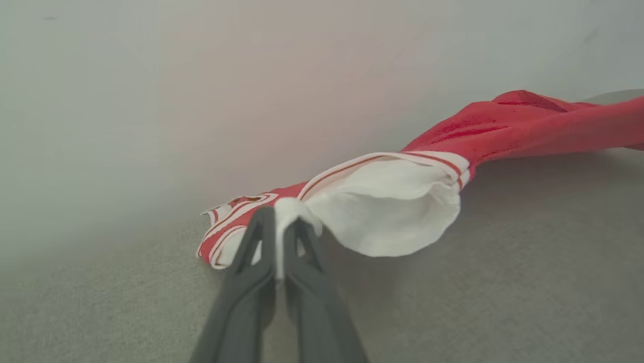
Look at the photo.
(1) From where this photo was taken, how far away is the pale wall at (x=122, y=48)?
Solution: It's roughly 374 millimeters from the lens.
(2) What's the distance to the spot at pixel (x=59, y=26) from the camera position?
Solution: 342 millimeters from the camera.
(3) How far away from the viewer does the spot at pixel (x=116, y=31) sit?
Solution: Looks like 365 millimeters.
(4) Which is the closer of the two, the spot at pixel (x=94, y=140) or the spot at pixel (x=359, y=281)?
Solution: The spot at pixel (x=359, y=281) is in front.
